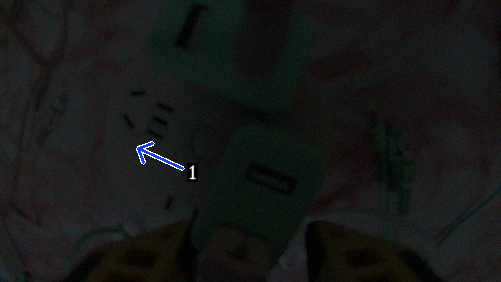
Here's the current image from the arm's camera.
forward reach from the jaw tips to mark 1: 3.5cm
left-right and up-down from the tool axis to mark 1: left: 5.2cm, up: 1.3cm
